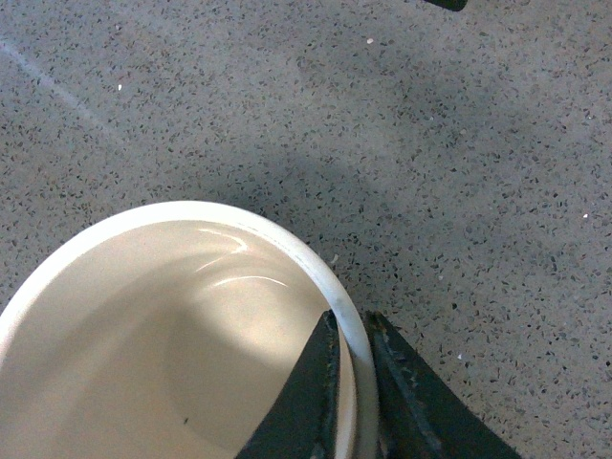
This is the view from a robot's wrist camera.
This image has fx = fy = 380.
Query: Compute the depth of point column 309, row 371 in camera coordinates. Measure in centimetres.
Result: 7.4
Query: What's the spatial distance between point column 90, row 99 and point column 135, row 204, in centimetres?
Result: 7.4
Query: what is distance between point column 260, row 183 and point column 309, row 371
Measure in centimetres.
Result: 13.8
